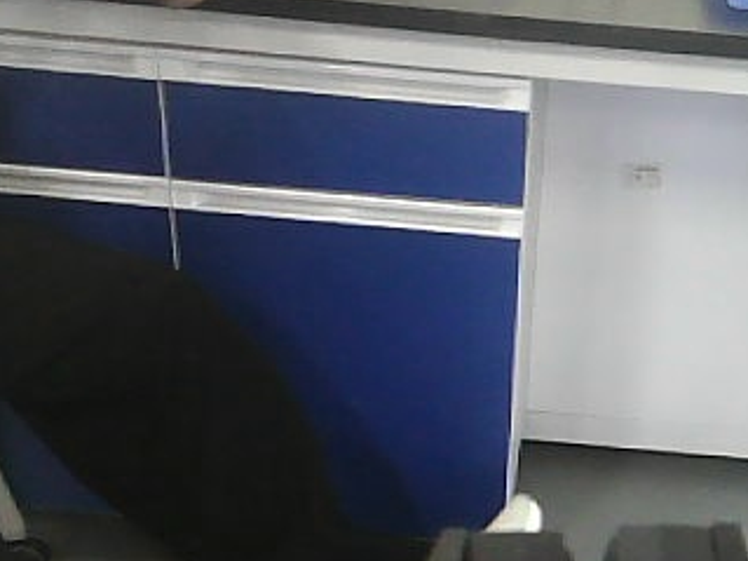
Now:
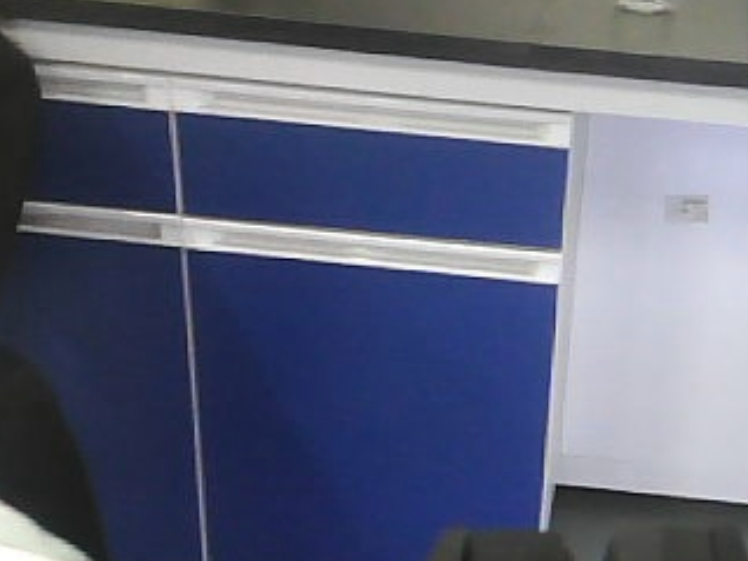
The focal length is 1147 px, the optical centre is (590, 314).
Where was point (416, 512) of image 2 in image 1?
[391, 457]
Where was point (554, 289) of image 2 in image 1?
[517, 244]
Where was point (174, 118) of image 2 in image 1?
[161, 86]
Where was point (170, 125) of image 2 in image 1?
[157, 93]
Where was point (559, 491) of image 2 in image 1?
[525, 446]
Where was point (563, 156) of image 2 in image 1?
[524, 118]
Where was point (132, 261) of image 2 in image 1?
[124, 221]
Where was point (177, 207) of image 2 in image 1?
[165, 170]
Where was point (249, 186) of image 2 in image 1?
[232, 150]
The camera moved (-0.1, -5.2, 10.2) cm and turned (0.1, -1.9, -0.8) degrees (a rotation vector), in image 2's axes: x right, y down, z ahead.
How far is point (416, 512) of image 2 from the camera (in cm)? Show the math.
In image 1: (391, 457)
Lens distortion: small
Corrected for the turn = (391, 457) rotated by (-0.1, 1.9, 0.8) degrees = (428, 456)
Disparity in y = 456 - 512 = -56 px
Pixels from centre = 456 - 314 = 142 px
Depth = (focal length * move down - pixels from centre * move ahead) / disparity = (1147 * (-5.2) - 142 * 10.2) / (-56) = (-5964.4 - 1448.4) / (-56) = -7412.8 / (-56) = 132.4 cm
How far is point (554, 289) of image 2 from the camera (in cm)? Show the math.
In image 1: (517, 244)
Lens distortion: small
Corrected for the turn = (517, 244) rotated by (-0.1, 1.9, 0.8) degrees = (556, 245)
Disparity in y = 245 - 289 = -44 px
Pixels from centre = 245 - 314 = -69 px
Depth = (focal length * move down - pixels from centre * move ahead) / disparity = (1147 * (-5.2) - (-69) * 10.2) / (-44) = (-5964.4 - (-703.8)) / (-44) = -5260.6 / (-44) = 119.6 cm
